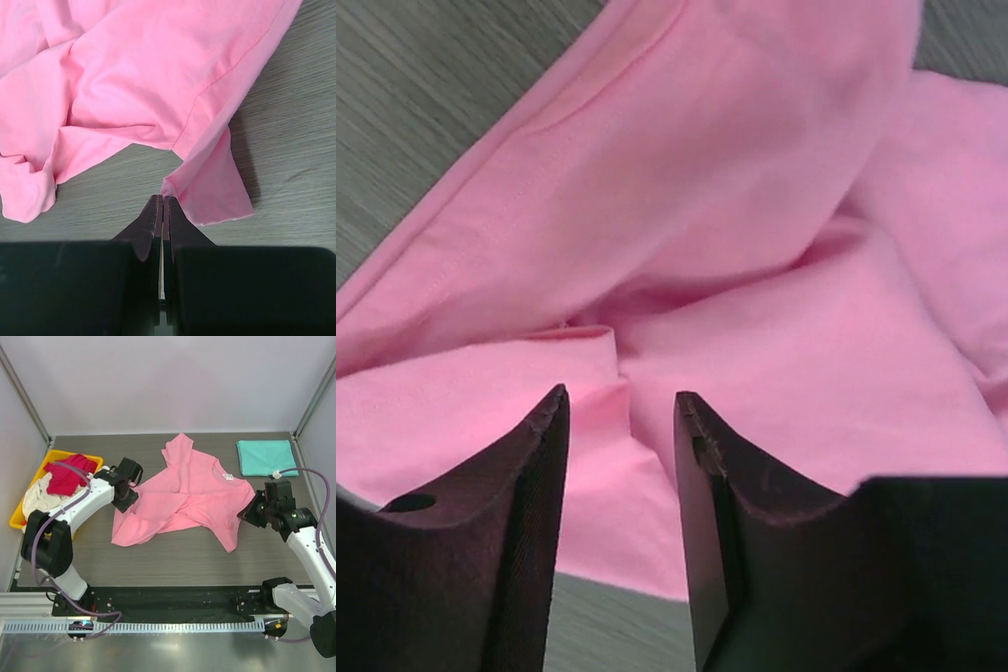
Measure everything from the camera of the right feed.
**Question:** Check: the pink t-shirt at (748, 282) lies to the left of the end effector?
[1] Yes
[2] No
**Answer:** 2

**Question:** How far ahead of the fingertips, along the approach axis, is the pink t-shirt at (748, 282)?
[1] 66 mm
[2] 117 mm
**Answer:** 1

